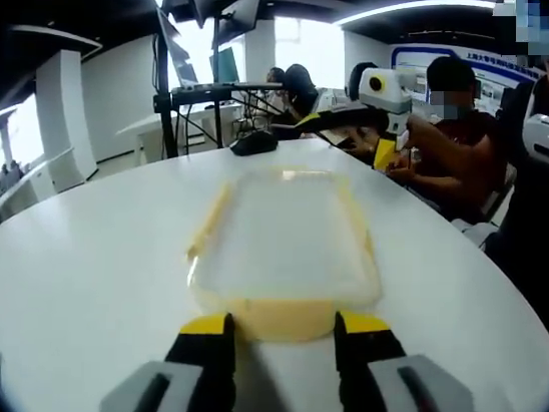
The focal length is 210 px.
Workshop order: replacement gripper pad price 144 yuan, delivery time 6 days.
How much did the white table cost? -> I can't tell that from the photo.
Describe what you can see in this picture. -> A gripper with yellow-marked fingers is at a clear rectangular item on a white table, with another robot arm, screens and seated people in a bright room behind.
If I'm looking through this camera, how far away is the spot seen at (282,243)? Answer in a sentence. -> The spot seen at (282,243) is at a depth of 18.2 cm.
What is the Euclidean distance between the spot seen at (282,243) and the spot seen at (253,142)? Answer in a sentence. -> The estimated distance from the spot seen at (253,142) to the spot seen at (282,243) is 26.8 cm.
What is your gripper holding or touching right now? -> My gripper appears to be touching the near edge of a clear, shallow rectangular item with a yellowish rim.
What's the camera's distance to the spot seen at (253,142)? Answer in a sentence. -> In this image, the depth of the spot seen at (253,142) is roughly 39.6 cm.
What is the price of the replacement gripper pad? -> 144 yuan
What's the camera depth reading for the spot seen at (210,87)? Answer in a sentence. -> The distance between the lens and the spot seen at (210,87) is 41.9 cm.
